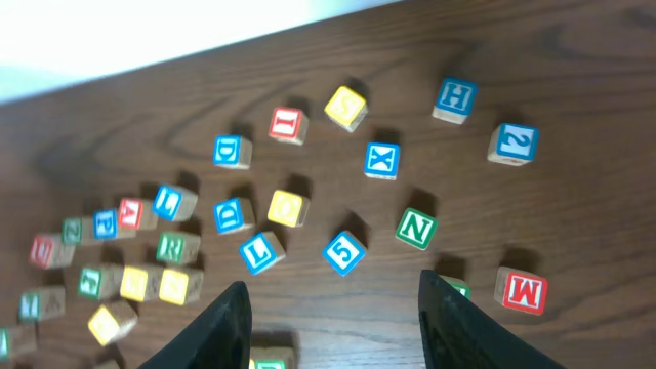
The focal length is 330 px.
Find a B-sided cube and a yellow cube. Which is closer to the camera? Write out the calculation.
B-sided cube: pixel (514, 142), depth ~ 28.7 cm
Yellow cube: pixel (288, 209), depth ~ 32.5 cm
Compare the depths: 28.7 < 32.5
Answer: B-sided cube
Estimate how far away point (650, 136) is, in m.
0.29
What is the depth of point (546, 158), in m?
0.31
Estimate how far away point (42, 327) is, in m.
0.41
